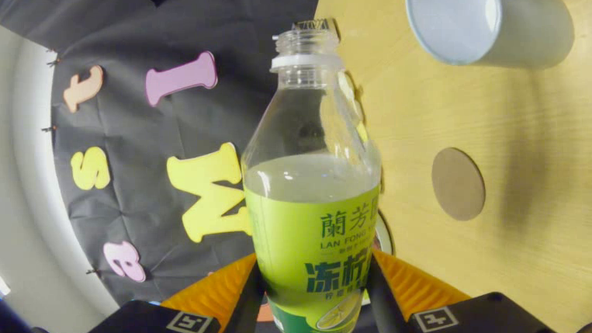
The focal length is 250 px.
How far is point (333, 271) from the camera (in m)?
0.092
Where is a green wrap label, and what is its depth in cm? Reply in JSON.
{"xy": [313, 237], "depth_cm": 8.6}
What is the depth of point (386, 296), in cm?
8.5
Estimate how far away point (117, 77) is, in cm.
72.8
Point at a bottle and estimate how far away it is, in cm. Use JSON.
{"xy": [310, 164], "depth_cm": 8.7}
